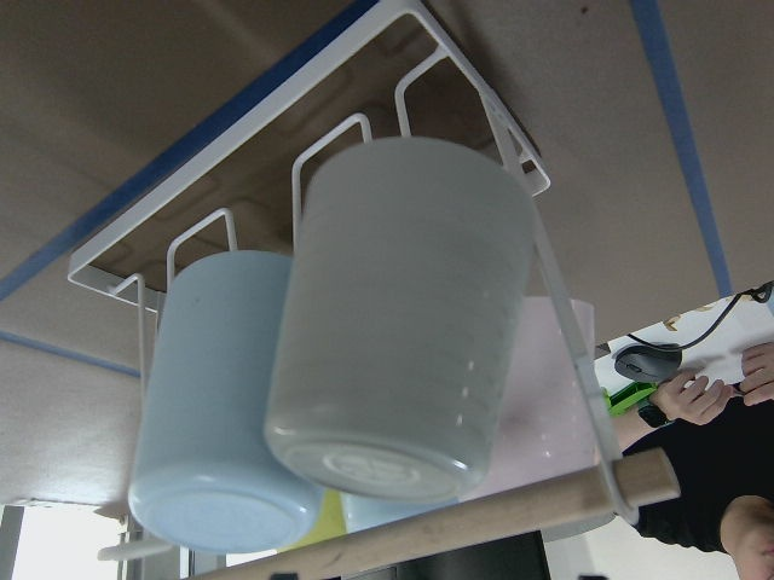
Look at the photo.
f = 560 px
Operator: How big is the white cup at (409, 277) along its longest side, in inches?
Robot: 4.0 inches
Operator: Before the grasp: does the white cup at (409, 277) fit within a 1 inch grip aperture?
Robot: No
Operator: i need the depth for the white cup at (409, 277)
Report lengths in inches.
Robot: 5.7 inches
